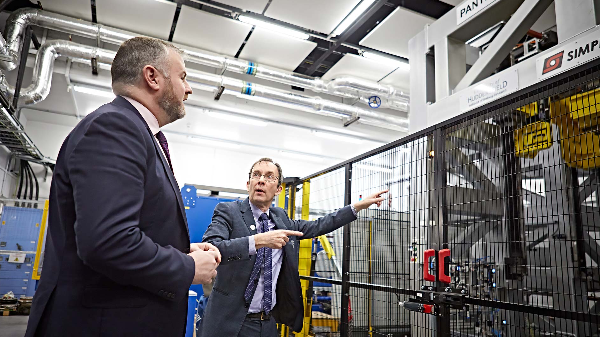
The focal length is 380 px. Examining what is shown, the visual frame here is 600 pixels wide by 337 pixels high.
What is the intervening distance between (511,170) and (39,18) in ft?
24.9

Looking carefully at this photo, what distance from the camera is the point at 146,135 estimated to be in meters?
1.26

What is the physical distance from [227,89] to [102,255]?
24.7 ft

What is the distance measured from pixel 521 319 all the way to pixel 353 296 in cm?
134

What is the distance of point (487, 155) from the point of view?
235 centimetres

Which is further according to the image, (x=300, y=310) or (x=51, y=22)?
(x=51, y=22)

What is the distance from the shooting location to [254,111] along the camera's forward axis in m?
9.60

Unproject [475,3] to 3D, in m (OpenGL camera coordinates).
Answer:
(1.70, 1.60, -3.71)

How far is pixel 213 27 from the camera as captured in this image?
7.27 m

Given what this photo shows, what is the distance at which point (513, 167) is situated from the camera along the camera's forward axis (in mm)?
2133

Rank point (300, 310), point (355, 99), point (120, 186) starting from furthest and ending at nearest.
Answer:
point (355, 99) → point (300, 310) → point (120, 186)

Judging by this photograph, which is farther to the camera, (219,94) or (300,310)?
(219,94)

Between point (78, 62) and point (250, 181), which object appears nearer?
point (250, 181)

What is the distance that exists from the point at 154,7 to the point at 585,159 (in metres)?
6.81

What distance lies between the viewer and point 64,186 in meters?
1.16

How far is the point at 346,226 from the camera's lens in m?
3.53

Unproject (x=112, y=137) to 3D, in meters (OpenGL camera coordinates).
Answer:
(-0.55, 0.09, -1.13)

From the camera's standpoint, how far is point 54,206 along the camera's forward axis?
1203mm

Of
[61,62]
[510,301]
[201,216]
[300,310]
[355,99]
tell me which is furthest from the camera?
[355,99]

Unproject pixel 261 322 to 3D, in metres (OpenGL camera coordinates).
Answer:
(-0.27, -1.05, -2.63)

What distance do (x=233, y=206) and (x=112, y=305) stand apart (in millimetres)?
1747

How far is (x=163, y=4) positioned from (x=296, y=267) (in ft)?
18.3

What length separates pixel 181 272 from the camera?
117 centimetres
